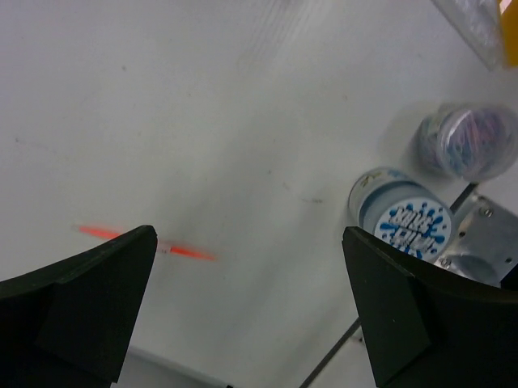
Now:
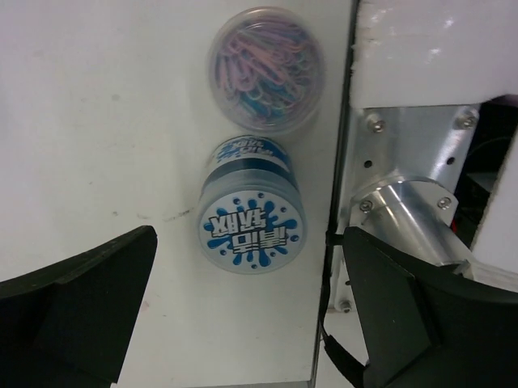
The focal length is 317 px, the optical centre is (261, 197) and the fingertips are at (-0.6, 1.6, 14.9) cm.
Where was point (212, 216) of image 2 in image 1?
[401, 207]
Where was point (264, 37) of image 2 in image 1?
[484, 123]
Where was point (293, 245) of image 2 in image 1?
[428, 256]
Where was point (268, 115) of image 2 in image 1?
[453, 165]
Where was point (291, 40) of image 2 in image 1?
[493, 133]
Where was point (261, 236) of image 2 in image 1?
[416, 238]
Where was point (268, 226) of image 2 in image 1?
[426, 233]
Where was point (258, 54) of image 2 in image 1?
[475, 129]
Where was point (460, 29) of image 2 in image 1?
out of view
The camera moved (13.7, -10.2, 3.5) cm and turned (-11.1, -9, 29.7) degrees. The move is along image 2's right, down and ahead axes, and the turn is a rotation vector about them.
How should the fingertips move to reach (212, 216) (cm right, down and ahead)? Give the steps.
Same point in image 1: (401, 207)
Lens distortion: small
Corrected for the turn = (401, 207) rotated by (11.1, 9, -29.7) degrees = (438, 52)
Parallax in x = 438 - 212 = 226 px
Pixels from centre = 438 - 261 = 177 px
Depth = (focal length × move right - pixels from centre × move ahead) / parallax = (317 × 13.7 - 177 × 3.5) / 226 = (4342.9 - 619.5) / 226 = 3723.4 / 226 = 16.5 cm
Right of the camera = (x - centre x) × depth / focal length = (212 - 261) × 16.5 / 317 = -2.6 cm
Down from the camera = (y - centre y) × depth / focal length = (216 - 197) × 16.5 / 317 = 1.0 cm
From the fingertips = (right, down, depth) - fingertips = (-2.6, 1.0, 16.5) - (-0.6, 1.6, 14.9) = (-2.0, -0.6, 1.6) cm
Between the fingers? maybe
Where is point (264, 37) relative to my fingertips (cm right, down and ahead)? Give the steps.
Same point in image 1: (484, 123)
Lens distortion: small
Corrected for the turn = (484, 123) rotated by (11.1, 9, -29.7) degrees = (494, -104)
Parallax in x = 494 - 264 = 230 px
Pixels from centre = 494 - 261 = 233 px
Depth = (focal length × move right - pixels from centre × move ahead) / parallax = (317 × 13.7 - 233 × 3.5) / 230 = (4342.9 - 815.5) / 230 = 3527.4 / 230 = 15.3 cm
Right of the camera = (x - centre x) × depth / focal length = (264 - 261) × 15.3 / 317 = 0.1 cm
Down from the camera = (y - centre y) × depth / focal length = (37 - 197) × 15.3 / 317 = -7.7 cm
From the fingertips = (right, down, depth) - fingertips = (0.1, -7.7, 15.3) - (-0.6, 1.6, 14.9) = (0.7, -9.3, 0.4) cm
Between the fingers? no
